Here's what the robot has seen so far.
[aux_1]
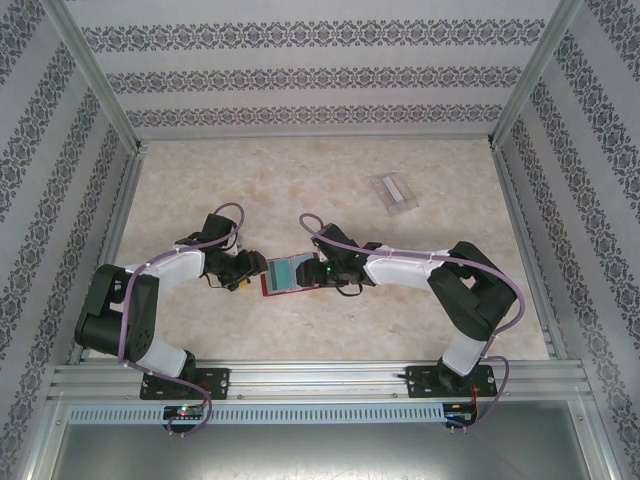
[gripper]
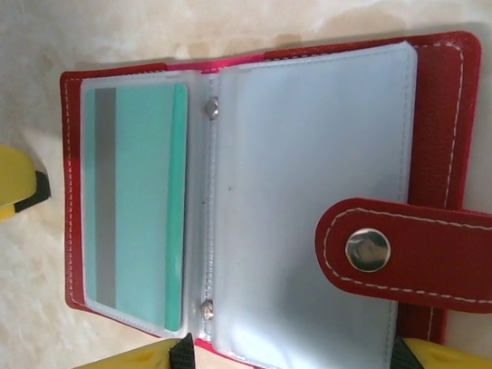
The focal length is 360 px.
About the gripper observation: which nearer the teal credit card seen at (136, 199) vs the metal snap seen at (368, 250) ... the metal snap
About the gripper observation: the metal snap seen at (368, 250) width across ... 1.1 centimetres
